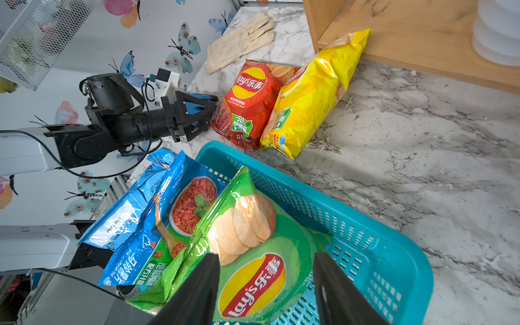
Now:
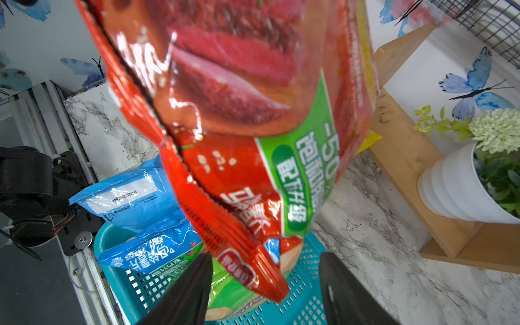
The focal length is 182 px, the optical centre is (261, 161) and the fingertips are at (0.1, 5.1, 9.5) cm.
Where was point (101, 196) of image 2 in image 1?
[98, 231]
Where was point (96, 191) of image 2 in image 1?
[92, 228]
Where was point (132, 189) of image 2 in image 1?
[117, 217]
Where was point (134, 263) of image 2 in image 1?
[118, 278]
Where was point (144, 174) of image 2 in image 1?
[123, 200]
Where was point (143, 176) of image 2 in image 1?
[123, 203]
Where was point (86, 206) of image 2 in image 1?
[91, 243]
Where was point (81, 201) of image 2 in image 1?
[85, 240]
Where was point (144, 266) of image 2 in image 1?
[125, 278]
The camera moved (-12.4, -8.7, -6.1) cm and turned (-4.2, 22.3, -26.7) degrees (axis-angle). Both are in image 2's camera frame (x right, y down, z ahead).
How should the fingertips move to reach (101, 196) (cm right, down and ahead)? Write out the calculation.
Match in image 1: (98, 231)
Lens distortion: small
With the camera's turn undone = (98, 231) rotated by (4.2, -22.3, 26.7) degrees = (-137, 100)
Disparity in x = -137 - 101 = -238 px
Pixels from centre = -137 - 261 = -398 px
Depth = (focal length * move right - pixels from centre * move ahead) / disparity = (182 * (-12.4) - (-398) * (-6.1)) / (-238) = (-2256.8 - 2427.8) / (-238) = -4684.6 / (-238) = 19.7 cm
Right of the camera ≈ -17.3 cm
Down from the camera ≈ 3.5 cm
Offset = (right, down, depth) - fingertips = (-17.3, 3.5, 19.7) - (0.1, 5.1, 9.5) = (-17.4, -1.6, 10.2) cm
Between the fingers? no
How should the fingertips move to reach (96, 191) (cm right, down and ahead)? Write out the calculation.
Match in image 1: (92, 228)
Lens distortion: small
With the camera's turn undone = (92, 228) rotated by (4.2, -22.3, 26.7) degrees = (-153, 89)
Disparity in x = -153 - 96 = -249 px
Pixels from centre = -153 - 261 = -414 px
Depth = (focal length * move right - pixels from centre * move ahead) / disparity = (182 * (-12.4) - (-414) * (-6.1)) / (-249) = (-2256.8 - 2525.4) / (-249) = -4782.2 / (-249) = 19.2 cm
Right of the camera ≈ -17.5 cm
Down from the camera ≈ 3.0 cm
Offset = (right, down, depth) - fingertips = (-17.5, 3.0, 19.2) - (0.1, 5.1, 9.5) = (-17.6, -2.1, 9.7) cm
Between the fingers? no
